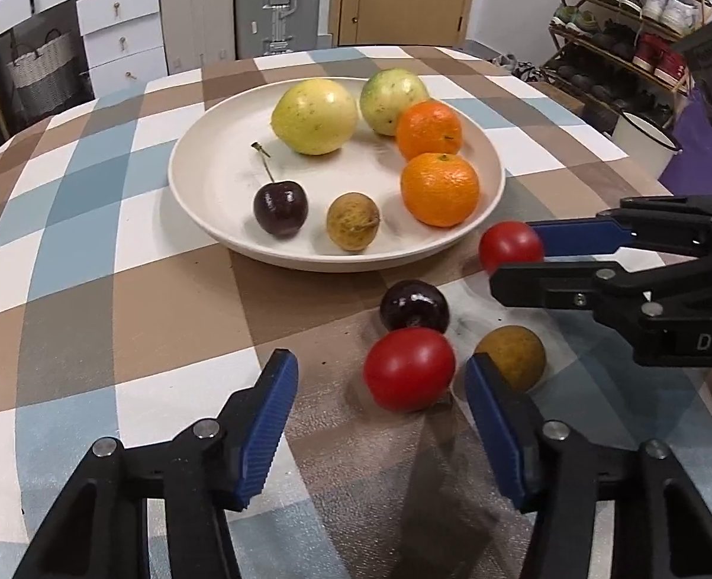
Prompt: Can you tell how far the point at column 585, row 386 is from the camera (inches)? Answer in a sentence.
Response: From where the picture was taken, the point at column 585, row 386 is about 6.2 inches away.

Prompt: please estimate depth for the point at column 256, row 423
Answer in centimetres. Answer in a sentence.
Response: From where the picture was taken, the point at column 256, row 423 is about 8.3 centimetres away.

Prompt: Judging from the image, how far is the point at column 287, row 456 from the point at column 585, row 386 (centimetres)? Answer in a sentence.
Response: The point at column 585, row 386 lies at a distance from the point at column 287, row 456 of about 15.0 centimetres.

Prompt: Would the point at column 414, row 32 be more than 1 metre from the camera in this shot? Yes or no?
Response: Yes

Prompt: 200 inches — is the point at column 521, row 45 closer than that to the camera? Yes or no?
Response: Yes

